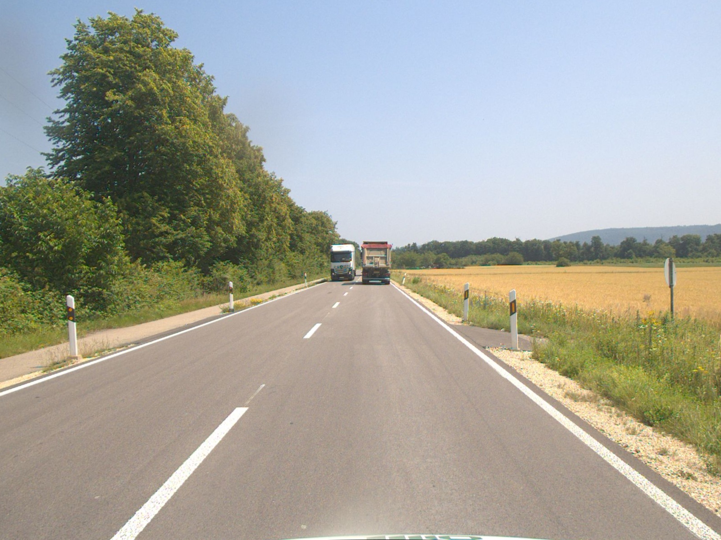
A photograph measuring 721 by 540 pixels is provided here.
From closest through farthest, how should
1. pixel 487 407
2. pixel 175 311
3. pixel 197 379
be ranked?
pixel 487 407 → pixel 197 379 → pixel 175 311

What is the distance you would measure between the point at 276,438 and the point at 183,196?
39671 millimetres

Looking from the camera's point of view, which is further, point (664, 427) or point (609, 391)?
point (609, 391)

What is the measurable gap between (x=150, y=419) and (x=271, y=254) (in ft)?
203

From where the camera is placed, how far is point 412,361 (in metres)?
11.9

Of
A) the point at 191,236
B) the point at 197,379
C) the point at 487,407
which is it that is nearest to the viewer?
the point at 487,407

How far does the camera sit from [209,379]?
1024 centimetres

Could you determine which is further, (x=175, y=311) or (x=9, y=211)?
(x=175, y=311)

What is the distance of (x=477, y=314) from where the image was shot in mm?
21047

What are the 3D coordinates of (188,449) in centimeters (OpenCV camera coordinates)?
(-145, 144, 618)

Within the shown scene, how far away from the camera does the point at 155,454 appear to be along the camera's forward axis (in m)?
6.07

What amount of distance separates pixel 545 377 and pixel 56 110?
130 ft

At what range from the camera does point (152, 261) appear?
43.0 meters

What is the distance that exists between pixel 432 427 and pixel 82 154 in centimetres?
3935

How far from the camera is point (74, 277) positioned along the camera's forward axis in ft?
79.4

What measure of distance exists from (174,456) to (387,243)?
57.2 m

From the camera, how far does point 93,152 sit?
137 feet

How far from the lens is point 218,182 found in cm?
4644

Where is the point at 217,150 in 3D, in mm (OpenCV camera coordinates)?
(-9340, -7469, 47956)

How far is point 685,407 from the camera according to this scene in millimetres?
7608

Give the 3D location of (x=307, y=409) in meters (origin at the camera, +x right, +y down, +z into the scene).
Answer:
(-0.58, 1.45, 7.97)

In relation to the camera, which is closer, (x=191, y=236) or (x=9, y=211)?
(x=9, y=211)

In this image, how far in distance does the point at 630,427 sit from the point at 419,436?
2.29m
